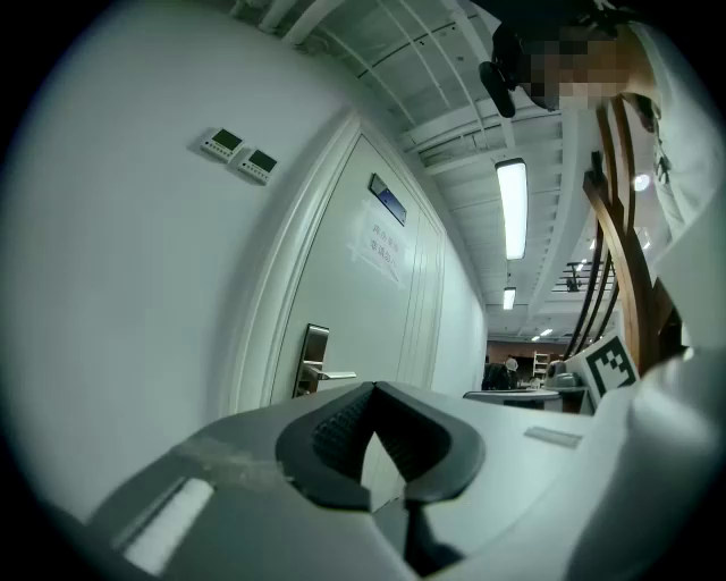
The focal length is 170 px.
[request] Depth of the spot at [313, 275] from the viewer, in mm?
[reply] 493 mm
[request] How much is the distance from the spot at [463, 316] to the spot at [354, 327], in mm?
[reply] 1464 mm
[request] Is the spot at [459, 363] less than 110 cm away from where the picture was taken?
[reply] no
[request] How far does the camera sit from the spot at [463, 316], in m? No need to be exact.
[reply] 1.63 m
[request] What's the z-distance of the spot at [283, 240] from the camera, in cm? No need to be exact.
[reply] 40 cm
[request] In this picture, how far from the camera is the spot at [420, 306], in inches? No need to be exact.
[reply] 39 in
